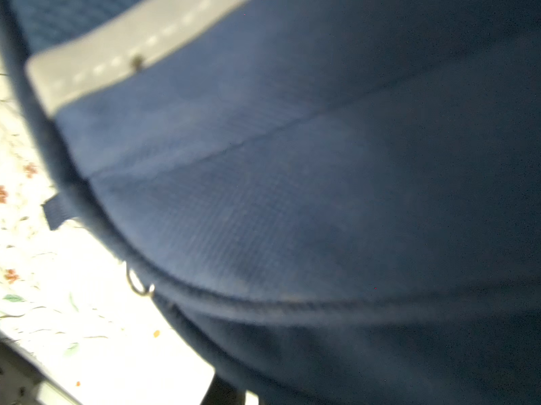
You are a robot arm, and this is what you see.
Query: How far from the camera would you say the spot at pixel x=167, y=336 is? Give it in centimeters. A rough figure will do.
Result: Seen from the camera, the spot at pixel x=167, y=336 lies at a depth of 19 cm.
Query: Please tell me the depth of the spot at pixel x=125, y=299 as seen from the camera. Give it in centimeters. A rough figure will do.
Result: Judging by eye, the spot at pixel x=125, y=299 is 20 cm from the camera.
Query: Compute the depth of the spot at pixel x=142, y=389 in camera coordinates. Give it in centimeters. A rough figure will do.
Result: Looking through the camera, the spot at pixel x=142, y=389 is about 20 cm away.
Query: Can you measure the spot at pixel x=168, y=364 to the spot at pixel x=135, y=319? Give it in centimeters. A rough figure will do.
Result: The Euclidean distance from the spot at pixel x=168, y=364 to the spot at pixel x=135, y=319 measures 5 cm.
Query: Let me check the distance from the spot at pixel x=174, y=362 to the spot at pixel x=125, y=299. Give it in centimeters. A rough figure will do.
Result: The Euclidean distance from the spot at pixel x=174, y=362 to the spot at pixel x=125, y=299 measures 7 cm.
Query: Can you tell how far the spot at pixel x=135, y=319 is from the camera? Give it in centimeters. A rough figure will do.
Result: Along the camera's viewing axis, the spot at pixel x=135, y=319 is 20 cm out.
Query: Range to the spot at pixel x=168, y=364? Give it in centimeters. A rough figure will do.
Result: The depth of the spot at pixel x=168, y=364 is 19 cm.
